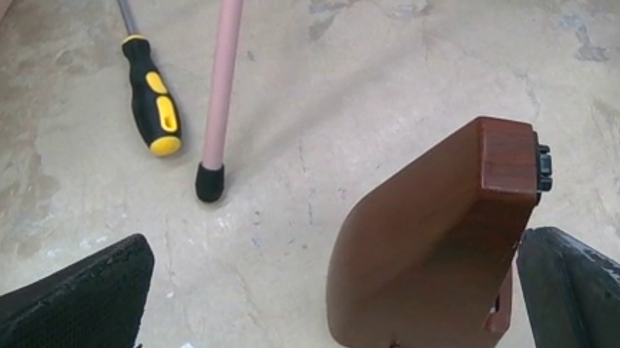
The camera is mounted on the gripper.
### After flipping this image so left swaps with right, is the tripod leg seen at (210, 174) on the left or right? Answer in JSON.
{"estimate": "right"}

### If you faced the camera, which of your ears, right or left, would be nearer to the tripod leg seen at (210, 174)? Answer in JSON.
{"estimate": "right"}

